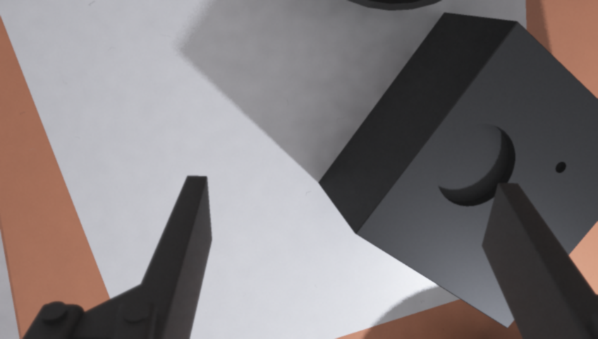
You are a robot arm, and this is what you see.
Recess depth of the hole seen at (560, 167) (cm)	0.3 cm
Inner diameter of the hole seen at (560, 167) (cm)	0.6 cm
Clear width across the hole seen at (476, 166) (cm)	4.0 cm
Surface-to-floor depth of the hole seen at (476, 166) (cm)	0.6 cm
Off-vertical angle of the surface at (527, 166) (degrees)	90°
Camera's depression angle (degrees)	67°
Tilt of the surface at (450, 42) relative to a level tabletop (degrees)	90°
